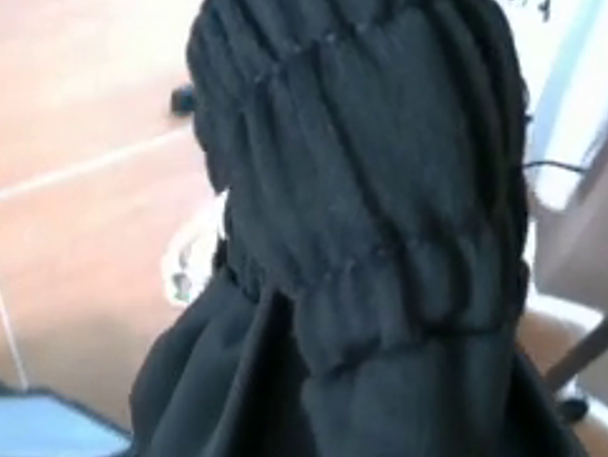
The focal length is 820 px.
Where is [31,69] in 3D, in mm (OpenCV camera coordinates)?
(-490, -284, 1480)

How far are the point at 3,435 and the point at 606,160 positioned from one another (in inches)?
32.02

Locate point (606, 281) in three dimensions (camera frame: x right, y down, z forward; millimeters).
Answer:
(425, 75, 1135)

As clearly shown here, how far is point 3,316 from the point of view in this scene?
1286mm

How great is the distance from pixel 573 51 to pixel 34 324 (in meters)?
0.904

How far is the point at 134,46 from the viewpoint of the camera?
4.948 feet

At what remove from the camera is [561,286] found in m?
1.289

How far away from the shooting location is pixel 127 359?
4.144 ft

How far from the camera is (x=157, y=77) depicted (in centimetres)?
148.1

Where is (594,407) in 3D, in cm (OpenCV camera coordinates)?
(46.4, 28.7, 128.0)

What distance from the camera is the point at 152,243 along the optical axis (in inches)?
53.15

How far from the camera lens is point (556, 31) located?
0.769 metres

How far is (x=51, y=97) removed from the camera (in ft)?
4.786

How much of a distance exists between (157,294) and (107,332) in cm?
10.0

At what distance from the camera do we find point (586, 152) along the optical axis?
925 millimetres
